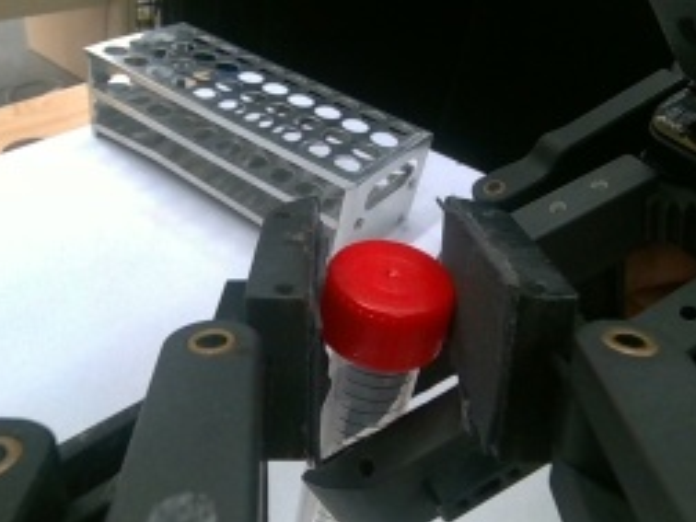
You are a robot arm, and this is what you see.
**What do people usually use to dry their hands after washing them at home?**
A towel

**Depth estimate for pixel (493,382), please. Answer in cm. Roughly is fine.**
around 8 cm

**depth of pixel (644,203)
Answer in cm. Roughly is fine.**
around 13 cm

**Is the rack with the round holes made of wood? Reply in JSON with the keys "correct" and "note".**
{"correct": false, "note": "The rack with the round holes looks like shiny silver metal, not wood."}

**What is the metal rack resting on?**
The metal rack is resting on a white surface.

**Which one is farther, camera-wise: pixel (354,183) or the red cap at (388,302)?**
pixel (354,183)

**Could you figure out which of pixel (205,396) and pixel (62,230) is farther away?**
pixel (62,230)

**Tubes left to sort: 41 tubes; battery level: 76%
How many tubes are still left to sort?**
41 tubes

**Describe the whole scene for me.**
A dark robotic gripper is around a capped, clear tube with markings on its side. Behind it, a rack with rows of round holes sits on a white surface. The background is mostly black, with a bit of wood-coloured surface at the left.

